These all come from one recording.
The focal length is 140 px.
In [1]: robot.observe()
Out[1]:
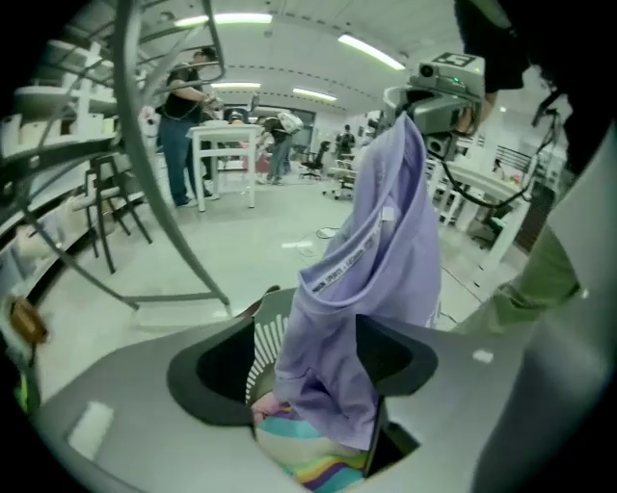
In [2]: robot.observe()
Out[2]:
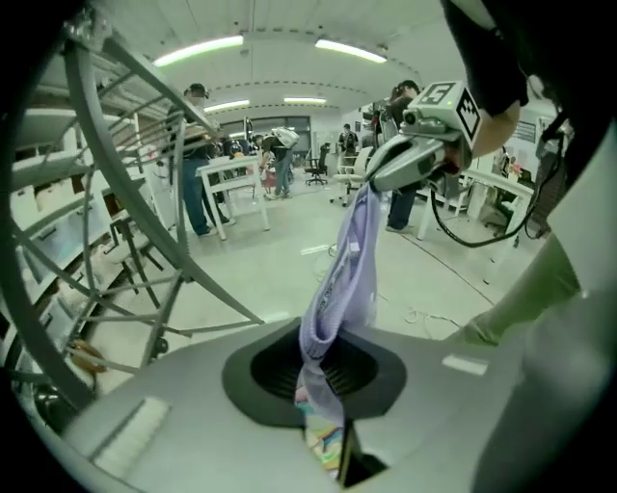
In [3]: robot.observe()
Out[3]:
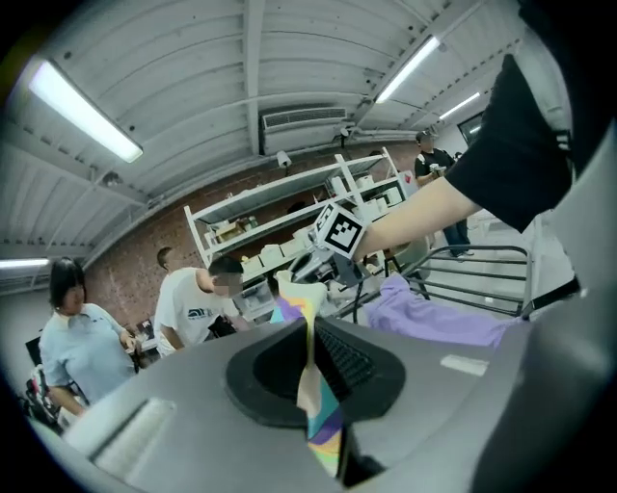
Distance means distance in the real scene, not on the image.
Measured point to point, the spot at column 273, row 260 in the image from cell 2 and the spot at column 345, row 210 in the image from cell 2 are 1.4 meters apart.
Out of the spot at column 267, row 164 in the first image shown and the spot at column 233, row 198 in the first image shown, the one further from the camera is the spot at column 267, row 164 in the first image shown.
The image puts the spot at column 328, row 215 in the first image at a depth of 1.5 meters.
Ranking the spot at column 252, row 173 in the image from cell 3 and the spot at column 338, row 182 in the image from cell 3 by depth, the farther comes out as the spot at column 252, row 173 in the image from cell 3.
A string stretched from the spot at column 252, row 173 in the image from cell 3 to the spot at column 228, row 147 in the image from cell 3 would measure 0.5 meters.
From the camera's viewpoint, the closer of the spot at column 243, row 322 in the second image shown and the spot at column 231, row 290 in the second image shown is the spot at column 243, row 322 in the second image shown.
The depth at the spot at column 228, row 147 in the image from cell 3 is 1.8 meters.
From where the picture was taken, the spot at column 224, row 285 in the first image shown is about 0.6 meters away.
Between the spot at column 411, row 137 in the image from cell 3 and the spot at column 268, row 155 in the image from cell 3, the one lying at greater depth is the spot at column 411, row 137 in the image from cell 3.
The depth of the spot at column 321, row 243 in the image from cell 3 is 0.2 meters.
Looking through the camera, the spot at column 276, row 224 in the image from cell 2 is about 1.7 meters away.
